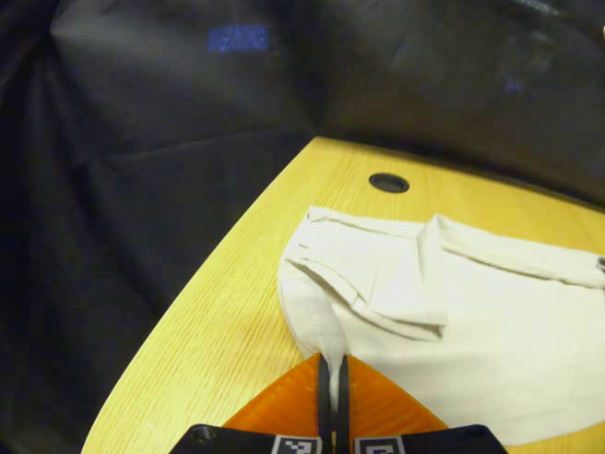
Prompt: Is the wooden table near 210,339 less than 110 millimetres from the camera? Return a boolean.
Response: False

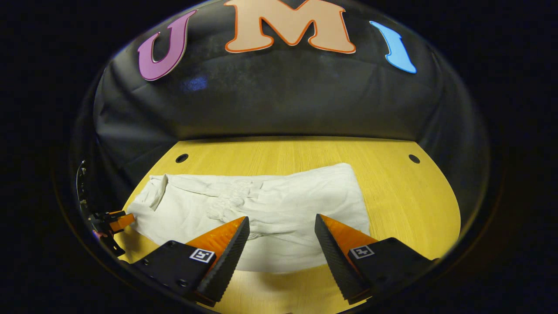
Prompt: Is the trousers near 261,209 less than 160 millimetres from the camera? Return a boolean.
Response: False

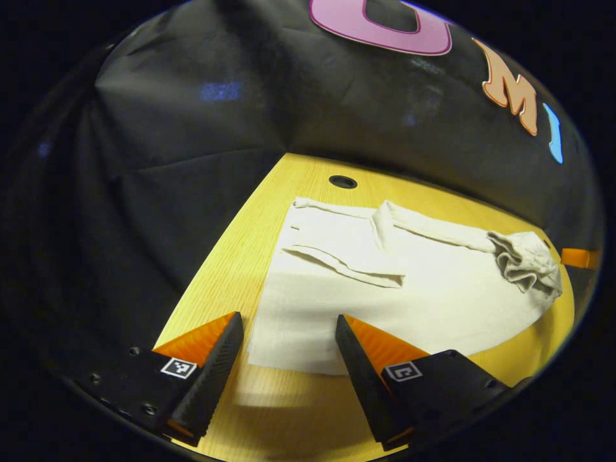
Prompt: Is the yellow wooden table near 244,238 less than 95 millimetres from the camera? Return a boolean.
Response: False

